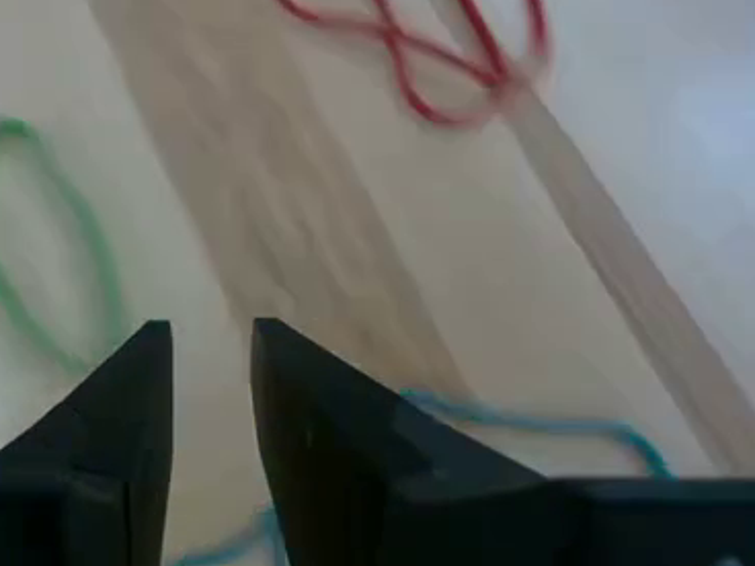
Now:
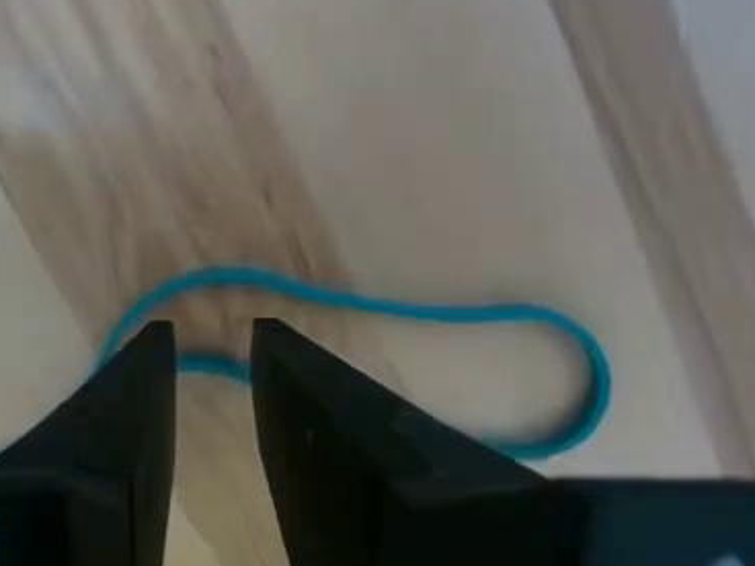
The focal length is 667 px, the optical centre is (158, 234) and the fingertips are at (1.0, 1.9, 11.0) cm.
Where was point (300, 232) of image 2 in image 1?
[439, 368]
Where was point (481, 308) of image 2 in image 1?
[569, 423]
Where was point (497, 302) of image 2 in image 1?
[580, 419]
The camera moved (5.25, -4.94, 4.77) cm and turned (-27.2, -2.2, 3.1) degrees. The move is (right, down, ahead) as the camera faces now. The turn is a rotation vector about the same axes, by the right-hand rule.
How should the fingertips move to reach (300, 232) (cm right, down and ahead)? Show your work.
In image 1: (439, 368)
Lens distortion: small
Corrected for the turn = (439, 368) rotated by (27.2, 2.2, -3.1) degrees = (476, 27)
Parallax in y = 27 - 232 = -205 px
Pixels from centre = 27 - 234 = -207 px
Depth = (focal length × move down - pixels from centre × move ahead) / parallax = (667 × (-4.94) - (-207) × 4.77) / (-205) = (-3294.98 - (-987.39)) / (-205) = -2307.59 / (-205) = 11.3 cm
Right of the camera = (x - centre x) × depth / focal length = (300 - 158) × 11.3 / 667 = 2.4 cm
Down from the camera = (y - centre y) × depth / focal length = (232 - 234) × 11.3 / 667 = 0.0 cm
Offset = (right, down, depth) - fingertips = (2.4, 0.0, 11.3) - (1.0, 1.9, 11.0) = (1.4, -1.9, 0.3) cm
Between the fingers? maybe
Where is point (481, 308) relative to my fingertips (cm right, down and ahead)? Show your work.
In image 1: (569, 423)
Lens distortion: small
Corrected for the turn = (569, 423) rotated by (27.2, 2.2, -3.1) degrees = (601, 77)
Parallax in y = 77 - 308 = -231 px
Pixels from centre = 77 - 234 = -157 px
Depth = (focal length × move down - pixels from centre × move ahead) / parallax = (667 × (-4.94) - (-157) × 4.77) / (-231) = (-3294.98 - (-748.89)) / (-231) = -2546.09 / (-231) = 11.0 cm
Right of the camera = (x - centre x) × depth / focal length = (481 - 158) × 11.0 / 667 = 5.3 cm
Down from the camera = (y - centre y) × depth / focal length = (308 - 234) × 11.0 / 667 = 1.2 cm
Offset = (right, down, depth) - fingertips = (5.3, 1.2, 11.0) - (1.0, 1.9, 11.0) = (4.3, -0.7, 0.0) cm
Between the fingers? maybe
